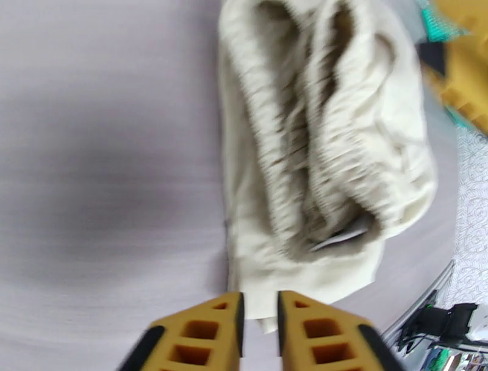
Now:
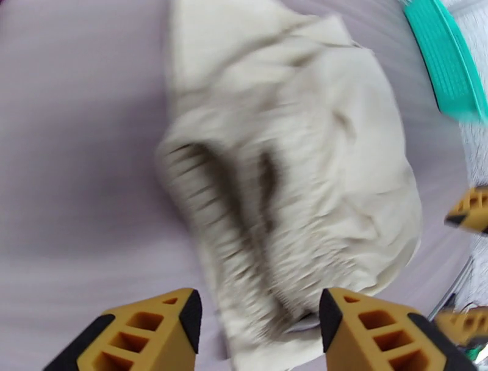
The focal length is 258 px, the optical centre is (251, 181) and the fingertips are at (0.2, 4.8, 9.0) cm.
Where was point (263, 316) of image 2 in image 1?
[287, 228]
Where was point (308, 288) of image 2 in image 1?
[355, 181]
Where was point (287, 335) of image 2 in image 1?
[315, 254]
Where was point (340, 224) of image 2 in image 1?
[376, 139]
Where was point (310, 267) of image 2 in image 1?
[355, 161]
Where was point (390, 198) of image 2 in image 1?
[413, 142]
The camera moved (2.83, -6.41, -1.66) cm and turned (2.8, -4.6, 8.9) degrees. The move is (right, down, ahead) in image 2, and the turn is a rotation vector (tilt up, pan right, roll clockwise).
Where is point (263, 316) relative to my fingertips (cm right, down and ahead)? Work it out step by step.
Match in image 1: (287, 228)
Lens distortion: too large to triangulate
Estimated depth ≈ 16.1 cm
Right of the camera ≈ 0.8 cm
Down from the camera ≈ 9.5 cm
From the fingertips = (right, down, depth) - fingertips = (0.8, 9.5, 16.1) - (0.2, 4.8, 9.0) = (0.6, 4.7, 7.1) cm
Is that point where the fingertips would close? no
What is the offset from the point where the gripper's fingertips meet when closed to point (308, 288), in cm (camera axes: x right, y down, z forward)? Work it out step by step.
Match in image 1: (355, 181)
Lens distortion: too large to triangulate
Estimated depth ≈ 14.2 cm
Right of the camera ≈ 3.4 cm
Down from the camera ≈ 6.5 cm
From the fingertips = (right, down, depth) - fingertips = (3.4, 6.5, 14.2) - (0.2, 4.8, 9.0) = (3.2, 1.7, 5.2) cm
Is that point where the fingertips would close? no
